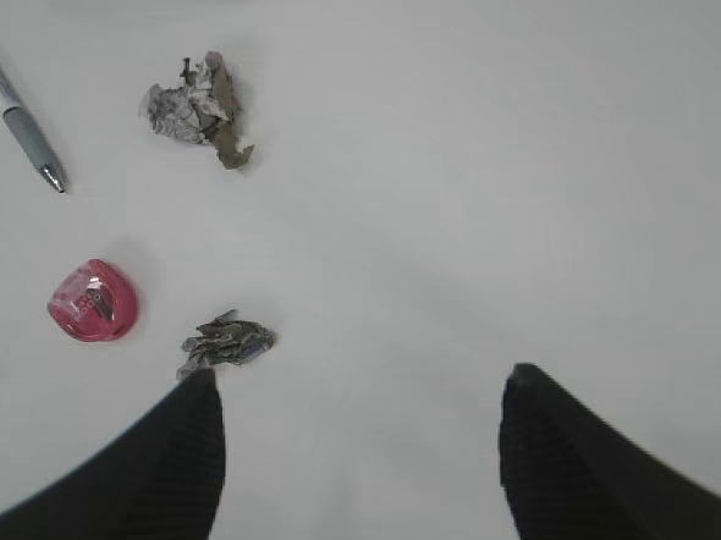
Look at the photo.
For pointing at the paper at (x=194, y=113), the required shift in the wrist image is up.
